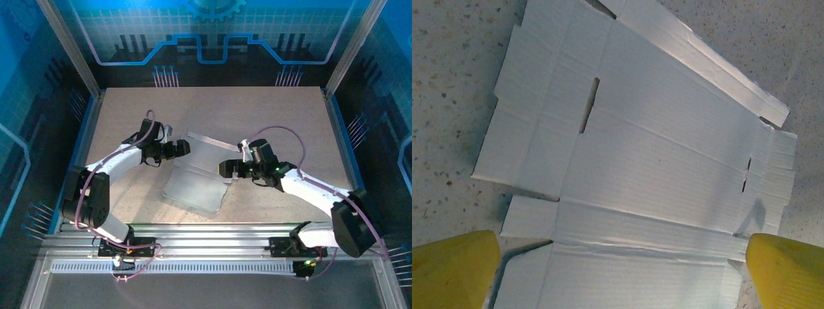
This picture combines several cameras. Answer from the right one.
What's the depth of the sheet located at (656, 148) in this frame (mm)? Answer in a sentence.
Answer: From where the picture was taken, the sheet located at (656, 148) is about 203 mm away.
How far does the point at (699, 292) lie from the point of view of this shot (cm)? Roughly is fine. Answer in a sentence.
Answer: The camera is separated from the point at (699, 292) by 24 cm.
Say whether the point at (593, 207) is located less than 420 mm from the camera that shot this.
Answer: Yes
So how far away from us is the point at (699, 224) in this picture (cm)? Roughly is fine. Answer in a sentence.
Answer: The point at (699, 224) lies at roughly 23 cm from the camera.
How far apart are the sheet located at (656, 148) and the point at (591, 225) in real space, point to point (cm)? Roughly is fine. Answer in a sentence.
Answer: The point at (591, 225) lies at a distance from the sheet located at (656, 148) of about 8 cm.
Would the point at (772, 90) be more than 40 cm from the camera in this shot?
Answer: No
